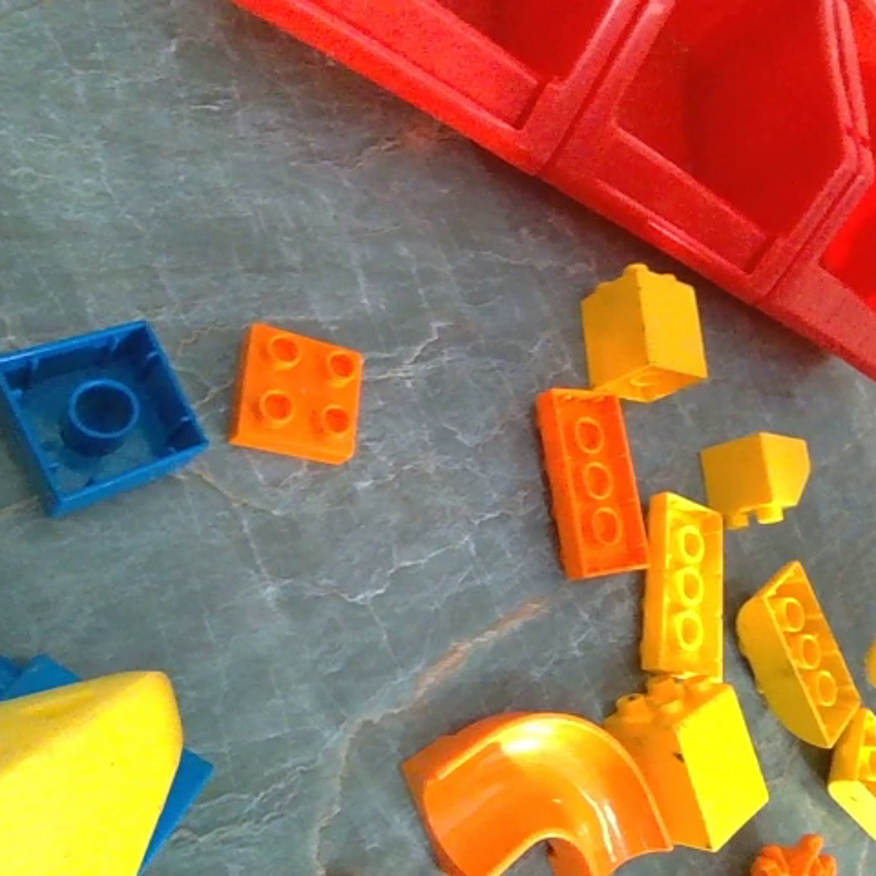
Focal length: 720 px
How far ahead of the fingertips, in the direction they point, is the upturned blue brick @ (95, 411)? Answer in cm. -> 7.2 cm
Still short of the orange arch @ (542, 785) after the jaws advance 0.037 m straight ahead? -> yes
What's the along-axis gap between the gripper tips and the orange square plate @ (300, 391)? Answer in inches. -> 4.2 in
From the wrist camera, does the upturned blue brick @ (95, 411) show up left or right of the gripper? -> left
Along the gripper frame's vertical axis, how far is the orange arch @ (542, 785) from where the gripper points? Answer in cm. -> 10.5 cm down
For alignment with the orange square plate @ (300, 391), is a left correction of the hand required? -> yes
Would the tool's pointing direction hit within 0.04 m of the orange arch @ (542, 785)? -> no
